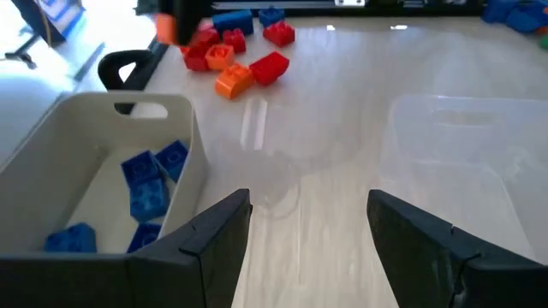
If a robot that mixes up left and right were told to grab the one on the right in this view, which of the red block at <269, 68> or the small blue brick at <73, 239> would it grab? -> the small blue brick
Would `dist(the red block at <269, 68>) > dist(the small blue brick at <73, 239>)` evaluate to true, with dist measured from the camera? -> yes
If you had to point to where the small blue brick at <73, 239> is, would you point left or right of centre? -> left
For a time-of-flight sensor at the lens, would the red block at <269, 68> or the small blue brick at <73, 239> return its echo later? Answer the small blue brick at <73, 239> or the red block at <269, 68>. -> the red block
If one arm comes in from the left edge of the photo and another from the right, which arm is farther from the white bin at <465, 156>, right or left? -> left
